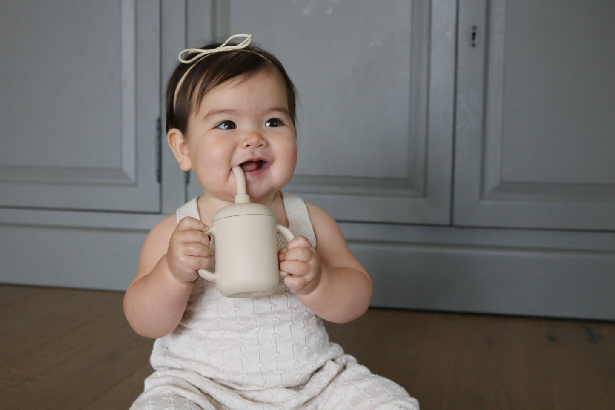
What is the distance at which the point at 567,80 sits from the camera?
3.98ft

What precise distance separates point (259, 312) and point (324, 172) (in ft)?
2.13

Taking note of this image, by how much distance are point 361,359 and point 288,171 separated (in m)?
0.47

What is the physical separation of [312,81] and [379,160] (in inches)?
9.2

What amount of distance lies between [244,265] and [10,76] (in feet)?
3.86

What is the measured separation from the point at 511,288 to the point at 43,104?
1197mm

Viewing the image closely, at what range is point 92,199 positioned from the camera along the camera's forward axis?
142 cm

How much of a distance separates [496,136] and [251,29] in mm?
593

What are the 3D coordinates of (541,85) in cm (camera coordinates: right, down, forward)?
(49, -25, 122)

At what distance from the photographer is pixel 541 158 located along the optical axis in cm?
124

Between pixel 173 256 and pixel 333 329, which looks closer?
pixel 173 256

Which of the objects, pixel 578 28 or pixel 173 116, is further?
pixel 578 28

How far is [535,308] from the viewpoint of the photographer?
1282 millimetres

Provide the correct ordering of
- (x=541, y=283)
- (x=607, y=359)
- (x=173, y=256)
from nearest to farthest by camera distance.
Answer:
(x=173, y=256) < (x=607, y=359) < (x=541, y=283)

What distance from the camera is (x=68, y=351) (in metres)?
1.05

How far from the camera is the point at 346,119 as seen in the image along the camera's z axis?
129 centimetres

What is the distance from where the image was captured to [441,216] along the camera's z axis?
1.28 m

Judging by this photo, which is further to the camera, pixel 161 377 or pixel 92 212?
pixel 92 212

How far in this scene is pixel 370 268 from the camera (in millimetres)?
1327

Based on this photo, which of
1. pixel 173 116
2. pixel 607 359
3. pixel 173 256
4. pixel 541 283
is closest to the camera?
pixel 173 256

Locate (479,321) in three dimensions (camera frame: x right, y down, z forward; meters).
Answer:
(0.37, 0.25, 1.26)

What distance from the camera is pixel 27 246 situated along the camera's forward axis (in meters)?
1.48

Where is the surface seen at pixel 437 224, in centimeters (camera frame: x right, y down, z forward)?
(29, 4, 129)
